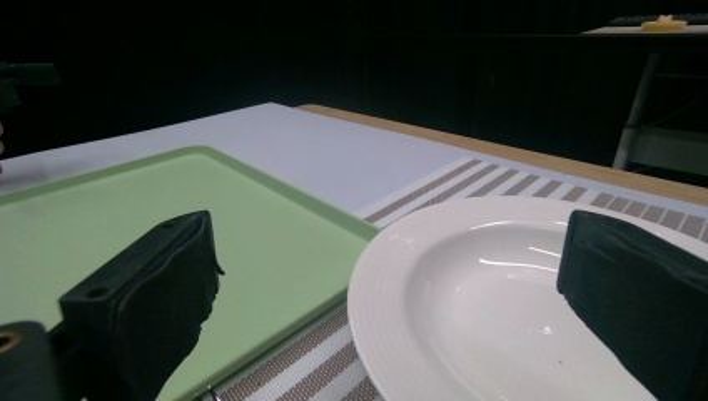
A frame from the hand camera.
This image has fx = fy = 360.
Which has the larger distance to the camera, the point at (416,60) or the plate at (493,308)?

the point at (416,60)

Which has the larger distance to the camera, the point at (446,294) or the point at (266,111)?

the point at (266,111)

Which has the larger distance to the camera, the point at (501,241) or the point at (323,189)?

the point at (323,189)

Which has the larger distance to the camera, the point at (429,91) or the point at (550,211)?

the point at (429,91)

